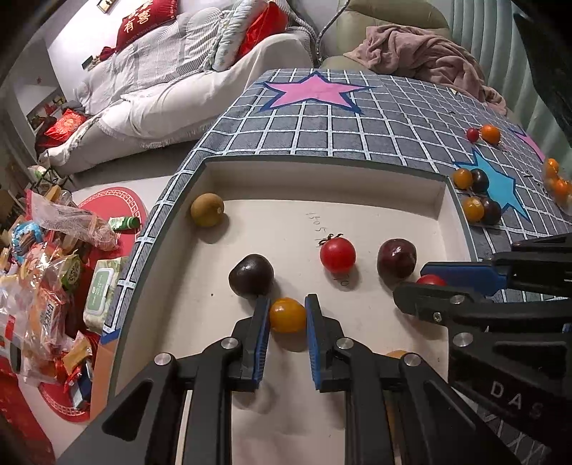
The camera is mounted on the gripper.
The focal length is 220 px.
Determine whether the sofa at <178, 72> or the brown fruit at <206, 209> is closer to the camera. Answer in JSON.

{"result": "brown fruit"}

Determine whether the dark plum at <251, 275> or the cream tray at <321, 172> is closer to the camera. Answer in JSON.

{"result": "dark plum"}

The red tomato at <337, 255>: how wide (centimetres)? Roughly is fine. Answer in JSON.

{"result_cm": 2}

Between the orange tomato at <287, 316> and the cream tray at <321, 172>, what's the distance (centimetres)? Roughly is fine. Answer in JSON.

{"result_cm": 11}

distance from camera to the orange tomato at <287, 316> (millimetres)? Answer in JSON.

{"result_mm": 110}

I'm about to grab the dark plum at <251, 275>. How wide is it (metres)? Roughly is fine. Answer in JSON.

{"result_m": 0.03}

